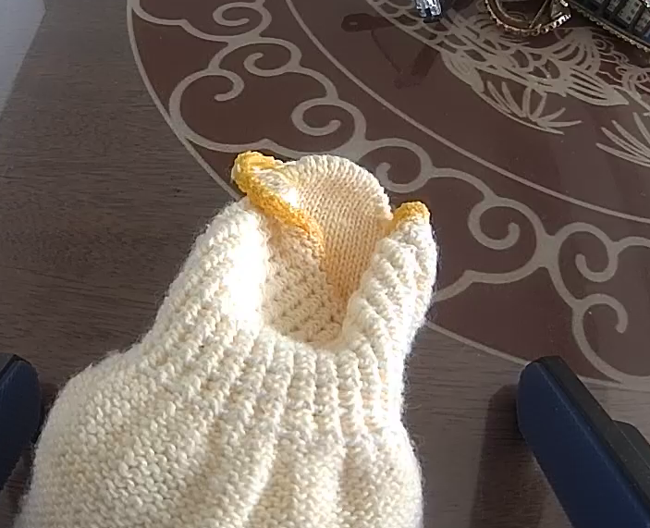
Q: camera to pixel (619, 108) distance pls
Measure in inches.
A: 6.6 inches.
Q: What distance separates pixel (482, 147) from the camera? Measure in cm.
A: 15.5 centimetres.
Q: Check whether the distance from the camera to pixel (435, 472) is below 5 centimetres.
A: No.
